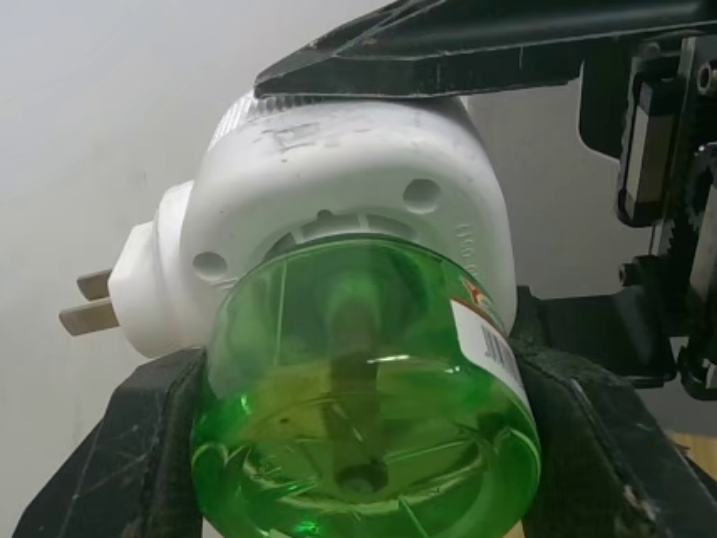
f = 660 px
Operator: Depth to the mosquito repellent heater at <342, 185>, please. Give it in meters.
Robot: Somewhere near 0.088 meters.
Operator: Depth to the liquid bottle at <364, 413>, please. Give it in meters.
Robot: Somewhere near 0.074 meters.
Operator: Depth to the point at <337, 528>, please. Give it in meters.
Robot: Somewhere near 0.081 meters.
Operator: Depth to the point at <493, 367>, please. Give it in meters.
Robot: Somewhere near 0.075 meters.
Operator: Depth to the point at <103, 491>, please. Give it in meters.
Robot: Somewhere near 0.061 meters.
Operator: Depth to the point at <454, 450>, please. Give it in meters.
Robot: Somewhere near 0.077 meters.
